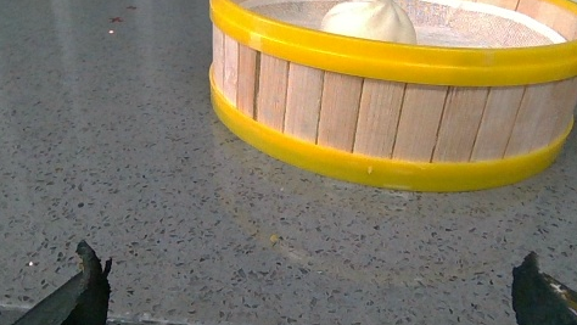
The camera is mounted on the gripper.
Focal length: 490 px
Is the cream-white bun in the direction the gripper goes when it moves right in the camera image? Yes
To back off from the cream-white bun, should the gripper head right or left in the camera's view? Left
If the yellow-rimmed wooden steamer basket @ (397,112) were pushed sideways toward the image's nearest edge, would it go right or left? Right
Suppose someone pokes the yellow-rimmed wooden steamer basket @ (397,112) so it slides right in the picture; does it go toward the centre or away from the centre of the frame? Away from the centre
